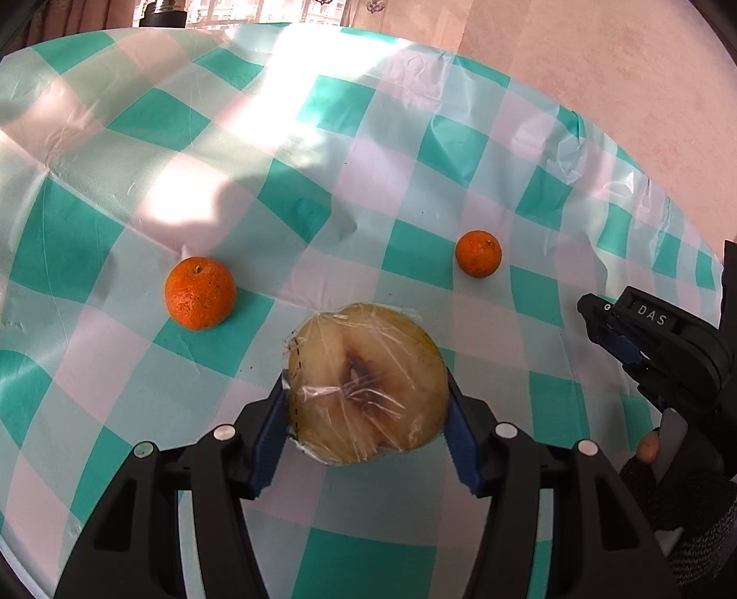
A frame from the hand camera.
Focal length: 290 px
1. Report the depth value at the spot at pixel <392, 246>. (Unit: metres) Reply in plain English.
The depth at the spot at pixel <392, 246> is 0.230 metres.
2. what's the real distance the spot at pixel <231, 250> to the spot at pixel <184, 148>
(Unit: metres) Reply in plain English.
In the real scene, the spot at pixel <231, 250> and the spot at pixel <184, 148> are separated by 0.071 metres, point to point.
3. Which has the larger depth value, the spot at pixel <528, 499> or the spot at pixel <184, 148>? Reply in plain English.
Between the spot at pixel <184, 148> and the spot at pixel <528, 499>, the one that lies farther from the camera is the spot at pixel <184, 148>.
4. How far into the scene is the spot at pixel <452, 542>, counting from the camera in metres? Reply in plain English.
The distance between the lens and the spot at pixel <452, 542> is 0.095 metres.
